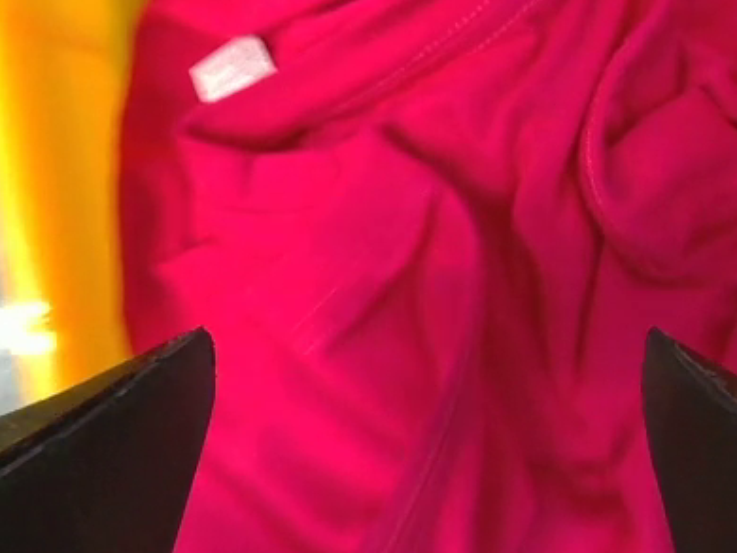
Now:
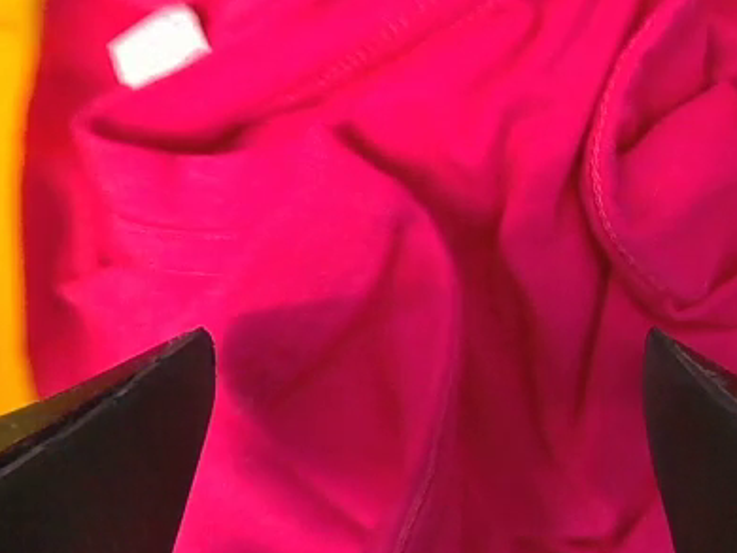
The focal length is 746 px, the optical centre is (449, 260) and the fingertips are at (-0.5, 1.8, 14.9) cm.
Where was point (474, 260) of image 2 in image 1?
[493, 231]
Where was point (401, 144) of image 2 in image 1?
[435, 139]
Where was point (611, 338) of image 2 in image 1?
[605, 294]
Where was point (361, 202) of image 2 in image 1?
[401, 188]
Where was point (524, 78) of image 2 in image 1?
[531, 87]
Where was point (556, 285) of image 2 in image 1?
[559, 251]
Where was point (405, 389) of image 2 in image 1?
[436, 341]
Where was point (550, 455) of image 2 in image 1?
[557, 390]
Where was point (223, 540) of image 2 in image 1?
[285, 459]
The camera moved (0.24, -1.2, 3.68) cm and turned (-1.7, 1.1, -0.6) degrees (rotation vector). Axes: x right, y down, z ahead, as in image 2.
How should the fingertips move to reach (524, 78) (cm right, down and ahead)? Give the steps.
Same point in image 1: (531, 87)
Lens distortion: small, but the parallax is too slight for a reliable depth
Estimated depth ≈ 17.2 cm
Right of the camera = (x - centre x) · depth / focal length = (524 - 449) · 17.2 / 746 = 1.7 cm
Down from the camera = (y - centre y) · depth / focal length = (78 - 260) · 17.2 / 746 = -4.2 cm
From the fingertips = (right, down, depth) - fingertips = (1.7, -4.2, 17.2) - (-0.5, 1.8, 14.9) = (2.2, -6.0, 2.3) cm
Is that point where the fingertips would close? no
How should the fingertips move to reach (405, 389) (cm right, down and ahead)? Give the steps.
Same point in image 1: (436, 341)
Lens distortion: small
Without the rotation = (436, 341) rotated by (1.7, -1.1, 0.6) degrees = (421, 318)
Shift in y = 318 - 389 = -71 px
Pixels from centre = 318 - 260 = 58 px
Depth = (focal length · move down - pixels from centre · move ahead) / shift = (746 · (-1.2) - 58 · 3.68) / (-71) = (-895.2 - 213.44) / (-71) = -1108.64 / (-71) = 15.6 cm
Right of the camera = (x - centre x) · depth / focal length = (405 - 449) · 15.6 / 746 = -0.9 cm
Down from the camera = (y - centre y) · depth / focal length = (389 - 260) · 15.6 / 746 = 2.7 cm
From the fingertips = (right, down, depth) - fingertips = (-0.9, 2.7, 15.6) - (-0.5, 1.8, 14.9) = (-0.4, 0.9, 0.7) cm
Is that point where the fingertips would close? maybe
